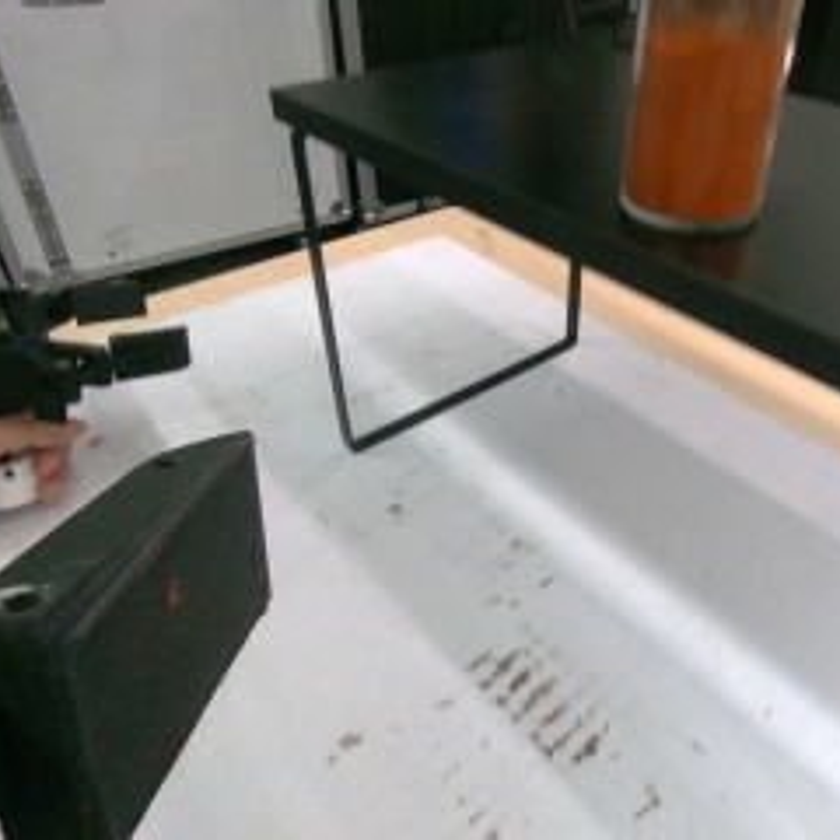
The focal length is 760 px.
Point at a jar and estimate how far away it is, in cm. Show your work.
Location: (712, 43)
Edge pixels: (634, 104), (773, 120)
Span in the image = √((773 - 634)² + (120 - 104)²) = 140 px
True span ≈ 4.1 cm
Depth = focal length · true span / span in the image = 760 · 4.1 / 140 = 22.3 cm
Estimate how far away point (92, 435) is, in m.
0.496
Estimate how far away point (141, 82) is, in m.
1.702
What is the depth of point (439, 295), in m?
0.656
